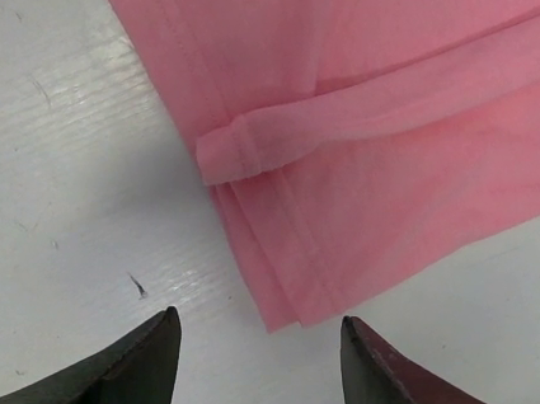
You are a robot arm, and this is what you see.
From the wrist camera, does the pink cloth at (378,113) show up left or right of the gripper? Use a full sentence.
The pink cloth at (378,113) lies to the gripper's right.
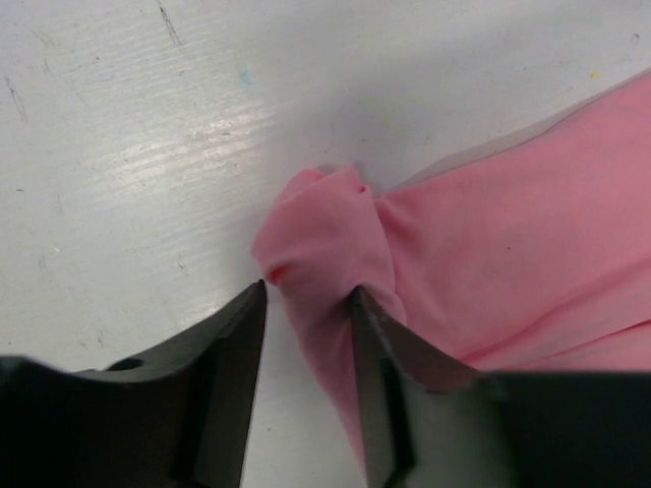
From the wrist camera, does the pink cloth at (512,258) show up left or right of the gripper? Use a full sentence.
The pink cloth at (512,258) lies to the gripper's right.
